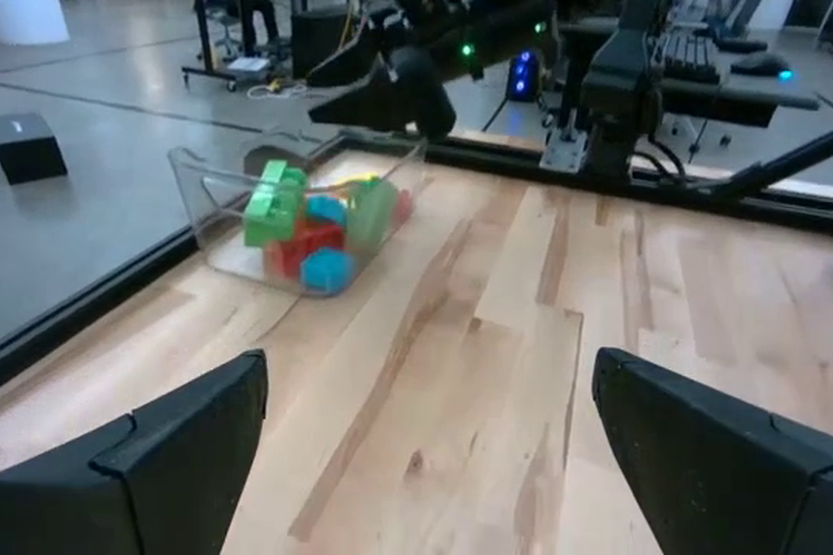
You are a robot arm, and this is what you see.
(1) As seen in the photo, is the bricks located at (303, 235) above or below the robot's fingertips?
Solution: above
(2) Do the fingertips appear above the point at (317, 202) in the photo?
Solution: no
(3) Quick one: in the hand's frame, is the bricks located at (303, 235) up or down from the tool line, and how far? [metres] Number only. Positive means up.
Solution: -0.048
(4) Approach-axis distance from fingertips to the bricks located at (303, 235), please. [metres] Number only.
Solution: 0.303
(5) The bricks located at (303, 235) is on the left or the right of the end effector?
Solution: left
